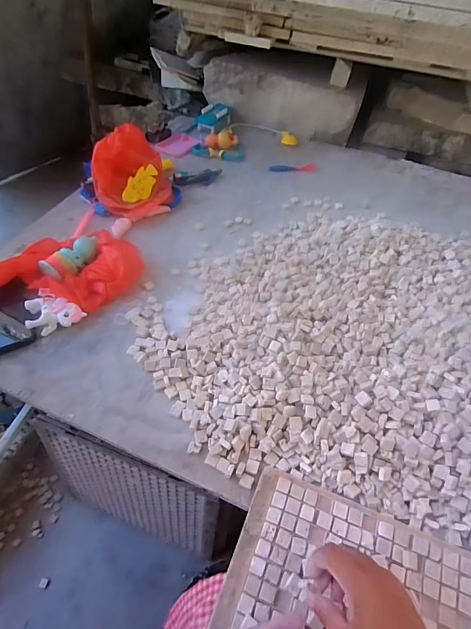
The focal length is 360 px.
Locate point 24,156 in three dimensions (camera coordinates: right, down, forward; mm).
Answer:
(-895, -669, 1533)

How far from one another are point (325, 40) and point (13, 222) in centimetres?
145.5

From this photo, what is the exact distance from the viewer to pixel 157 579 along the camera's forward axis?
2.579ft

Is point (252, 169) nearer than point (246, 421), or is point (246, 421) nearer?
point (246, 421)

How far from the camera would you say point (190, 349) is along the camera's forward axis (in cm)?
56.9

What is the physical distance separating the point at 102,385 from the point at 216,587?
0.975 feet

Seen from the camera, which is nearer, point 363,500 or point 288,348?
point 363,500

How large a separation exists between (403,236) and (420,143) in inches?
21.91

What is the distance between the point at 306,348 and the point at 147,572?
64.7cm

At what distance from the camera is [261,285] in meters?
0.656

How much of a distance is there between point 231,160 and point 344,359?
2.206 feet

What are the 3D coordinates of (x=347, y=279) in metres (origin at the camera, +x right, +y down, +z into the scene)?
(0.204, -0.064, 0.656)

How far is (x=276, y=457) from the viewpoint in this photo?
47.1 centimetres

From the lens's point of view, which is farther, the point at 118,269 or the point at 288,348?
the point at 118,269

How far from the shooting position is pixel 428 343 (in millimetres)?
538

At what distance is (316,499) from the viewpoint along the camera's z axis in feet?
1.421

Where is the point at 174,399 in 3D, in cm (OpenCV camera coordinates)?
(-8.9, 12.4, 52.8)

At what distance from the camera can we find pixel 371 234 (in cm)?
68.7

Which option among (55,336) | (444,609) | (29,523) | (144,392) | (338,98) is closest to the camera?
(444,609)

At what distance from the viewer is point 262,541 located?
40.9 centimetres

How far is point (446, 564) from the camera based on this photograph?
39.0 centimetres

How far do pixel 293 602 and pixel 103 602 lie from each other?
606 millimetres

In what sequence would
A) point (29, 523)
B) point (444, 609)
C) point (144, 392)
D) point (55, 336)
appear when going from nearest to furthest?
point (444, 609), point (144, 392), point (55, 336), point (29, 523)
